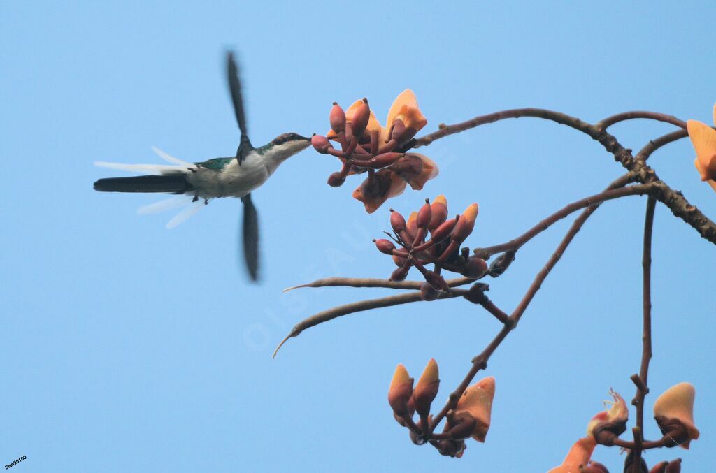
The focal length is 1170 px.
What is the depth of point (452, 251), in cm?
40.2
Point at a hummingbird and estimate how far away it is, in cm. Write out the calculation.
Location: (215, 175)
Edges: (96, 189), (309, 144)
Size in pixels = √((309 − 96)² + (189 − 144)²) = 218 px
True size ≈ 12.0 cm
Depth = focal length × true size ÷ size in pixels = 1170 × 12.0 ÷ 218 = 64.4 cm
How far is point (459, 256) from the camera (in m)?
0.403
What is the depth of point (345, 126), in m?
0.433
